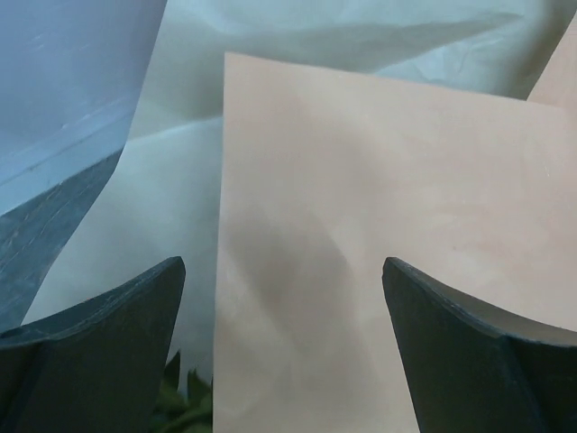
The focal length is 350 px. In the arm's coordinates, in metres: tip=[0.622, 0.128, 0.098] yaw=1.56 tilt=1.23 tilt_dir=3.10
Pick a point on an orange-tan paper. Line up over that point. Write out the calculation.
Orange-tan paper: pixel (352, 170)
Spot straight below the gripper: (279, 280)
Error right in the picture: about 0.041 m
Error up in the picture: about 0.060 m
Picture right, in the arm's axes = (cos(yaw), sin(yaw)) = (cos(1.56), sin(1.56)) = (0.011, 1.000)
Picture up, in the arm's axes = (-sin(yaw), cos(yaw)) = (-1.000, 0.011)
Move = error right * picture right + error up * picture up = 0.041 * (0.011, 1.000) + 0.060 * (-1.000, 0.011) = (-0.060, 0.042) m
Goal = tip + move = (0.622, 0.128) + (-0.060, 0.042) = (0.562, 0.170) m
Distance to move = sqrt((-0.060)^2 + 0.042^2) = 0.073 m
Lined up already (within 0.02 m)? 0.073 >= 0.02, so no
